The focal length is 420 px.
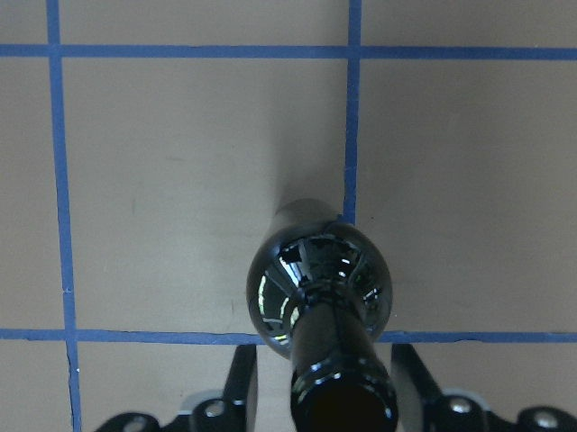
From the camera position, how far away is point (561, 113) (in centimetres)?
34.1

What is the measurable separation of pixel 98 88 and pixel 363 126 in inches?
8.53

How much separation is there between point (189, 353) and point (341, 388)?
290 millimetres

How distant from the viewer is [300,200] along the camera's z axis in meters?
0.35

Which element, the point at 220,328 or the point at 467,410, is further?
the point at 220,328

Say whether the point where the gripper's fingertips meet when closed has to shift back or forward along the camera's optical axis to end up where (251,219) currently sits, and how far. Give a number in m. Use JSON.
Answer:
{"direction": "forward", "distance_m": 0.190}

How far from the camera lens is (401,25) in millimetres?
331

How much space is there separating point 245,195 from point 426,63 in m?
0.18

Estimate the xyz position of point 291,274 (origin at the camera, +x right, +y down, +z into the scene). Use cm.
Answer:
(0.0, 2.6, 18.4)

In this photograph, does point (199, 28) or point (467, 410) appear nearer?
point (467, 410)

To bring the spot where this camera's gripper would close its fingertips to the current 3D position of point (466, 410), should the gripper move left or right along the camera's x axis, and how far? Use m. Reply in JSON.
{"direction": "right", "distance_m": 0.034}

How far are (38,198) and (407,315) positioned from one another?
32.8 centimetres

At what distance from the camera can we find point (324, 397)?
0.351 ft

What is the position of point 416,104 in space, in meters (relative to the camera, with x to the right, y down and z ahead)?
(0.101, -0.090, 0.339)

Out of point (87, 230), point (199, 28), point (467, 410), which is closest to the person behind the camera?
point (467, 410)

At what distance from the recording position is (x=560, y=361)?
1.215 feet

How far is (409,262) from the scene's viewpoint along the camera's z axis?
357mm

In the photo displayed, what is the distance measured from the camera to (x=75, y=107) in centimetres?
33.8

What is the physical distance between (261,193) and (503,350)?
10.00 inches

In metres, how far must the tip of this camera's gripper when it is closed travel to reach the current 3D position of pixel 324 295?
0.03

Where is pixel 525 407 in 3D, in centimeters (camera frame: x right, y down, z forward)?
(21.2, 17.5, 37.8)

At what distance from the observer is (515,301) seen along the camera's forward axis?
362 mm

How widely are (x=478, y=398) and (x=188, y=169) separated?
325mm

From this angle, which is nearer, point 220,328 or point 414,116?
point 414,116

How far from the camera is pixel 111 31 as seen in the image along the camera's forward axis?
1.082 feet

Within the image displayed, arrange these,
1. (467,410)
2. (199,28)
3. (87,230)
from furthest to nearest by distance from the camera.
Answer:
(87,230) > (199,28) > (467,410)

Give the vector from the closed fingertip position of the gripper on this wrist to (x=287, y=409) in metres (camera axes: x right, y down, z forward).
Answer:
(-0.017, 0.116, 0.213)
